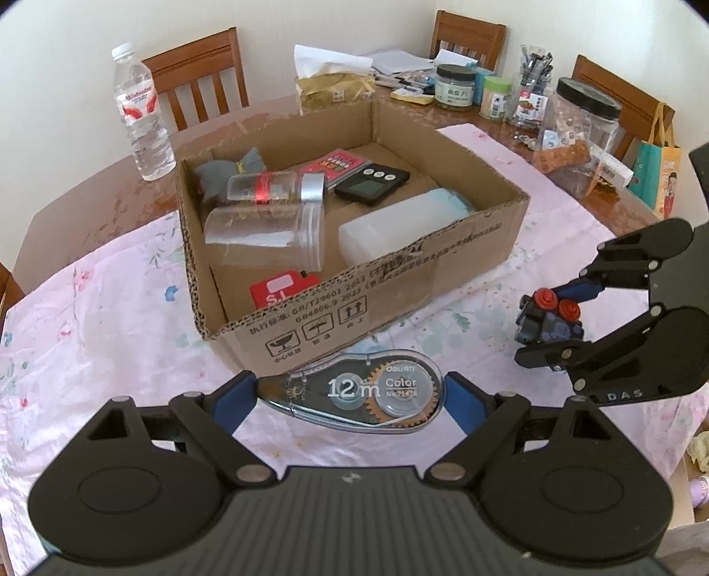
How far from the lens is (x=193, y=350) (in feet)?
0.794

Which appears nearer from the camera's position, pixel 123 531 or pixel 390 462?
pixel 123 531

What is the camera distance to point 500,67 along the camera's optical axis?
987mm

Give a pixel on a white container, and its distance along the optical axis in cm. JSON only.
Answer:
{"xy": [390, 230], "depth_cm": 23.3}

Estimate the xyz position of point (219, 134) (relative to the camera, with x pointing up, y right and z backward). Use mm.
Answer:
(277, -224, -483)

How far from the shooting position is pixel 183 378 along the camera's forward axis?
0.743 ft

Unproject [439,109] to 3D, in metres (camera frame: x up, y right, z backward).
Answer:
(0.335, 0.159, -0.505)

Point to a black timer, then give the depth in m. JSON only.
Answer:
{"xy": [373, 180], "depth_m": 0.321}

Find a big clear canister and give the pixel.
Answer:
[577,133]

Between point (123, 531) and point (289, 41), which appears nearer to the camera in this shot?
point (123, 531)

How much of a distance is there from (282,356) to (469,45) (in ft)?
4.773

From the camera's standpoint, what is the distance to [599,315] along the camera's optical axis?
9.55 inches

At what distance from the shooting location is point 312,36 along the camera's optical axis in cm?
99.5

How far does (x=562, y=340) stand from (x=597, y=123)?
300 millimetres

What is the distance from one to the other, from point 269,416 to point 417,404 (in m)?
0.119

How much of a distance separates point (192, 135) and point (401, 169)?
1.311 ft

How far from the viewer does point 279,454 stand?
0.195m

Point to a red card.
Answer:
(283, 287)

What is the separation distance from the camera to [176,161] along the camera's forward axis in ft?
1.450

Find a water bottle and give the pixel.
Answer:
(141, 114)

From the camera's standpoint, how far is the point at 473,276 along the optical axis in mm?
261

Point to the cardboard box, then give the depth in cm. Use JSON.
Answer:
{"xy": [399, 282], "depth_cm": 21.1}

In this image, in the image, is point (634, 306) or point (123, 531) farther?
point (634, 306)
